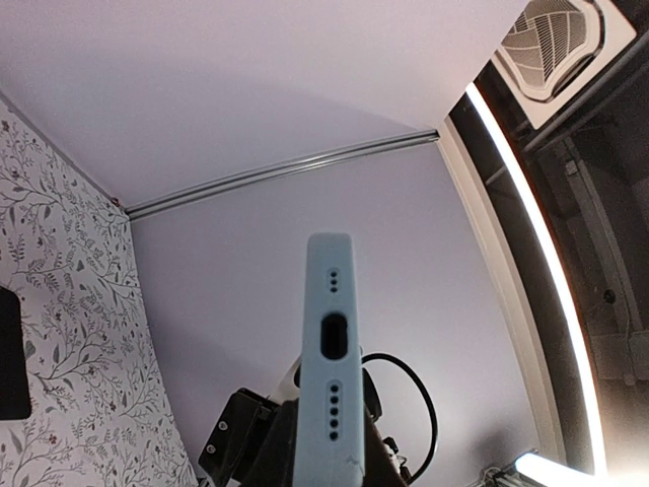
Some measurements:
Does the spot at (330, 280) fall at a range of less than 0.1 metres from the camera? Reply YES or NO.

YES

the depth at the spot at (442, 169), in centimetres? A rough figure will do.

100 centimetres or so.

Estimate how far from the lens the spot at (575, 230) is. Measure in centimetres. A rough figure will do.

Roughly 228 centimetres.

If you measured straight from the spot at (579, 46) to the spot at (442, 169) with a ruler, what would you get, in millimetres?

It comes to 1259 millimetres.

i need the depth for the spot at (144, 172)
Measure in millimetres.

About 726 millimetres from the camera.

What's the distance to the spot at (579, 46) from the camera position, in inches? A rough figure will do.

It's 49 inches away.

